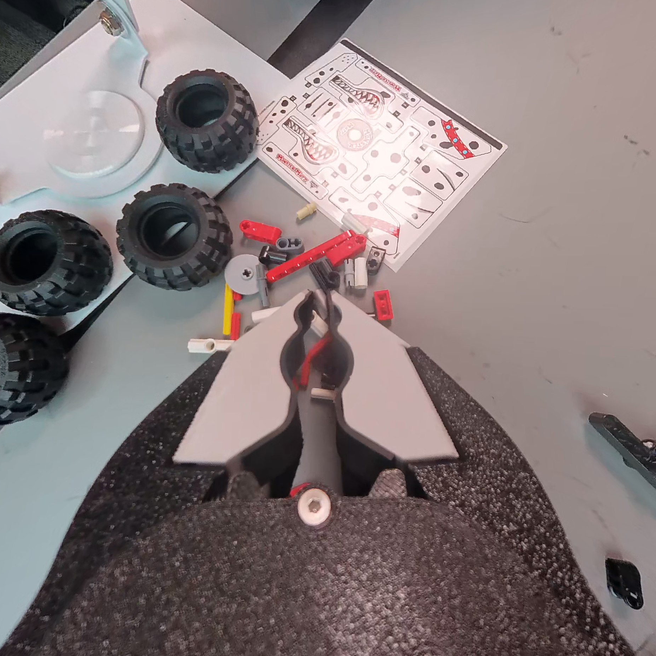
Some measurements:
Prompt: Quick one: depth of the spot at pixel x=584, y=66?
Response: about 178 mm

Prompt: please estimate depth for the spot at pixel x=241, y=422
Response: about 72 mm

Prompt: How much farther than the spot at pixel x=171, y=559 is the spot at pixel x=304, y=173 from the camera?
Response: about 128 mm

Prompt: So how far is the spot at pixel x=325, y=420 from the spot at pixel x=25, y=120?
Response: about 273 mm

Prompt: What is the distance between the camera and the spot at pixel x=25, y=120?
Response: about 185 mm

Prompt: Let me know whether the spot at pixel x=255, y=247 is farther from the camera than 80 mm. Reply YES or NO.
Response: YES

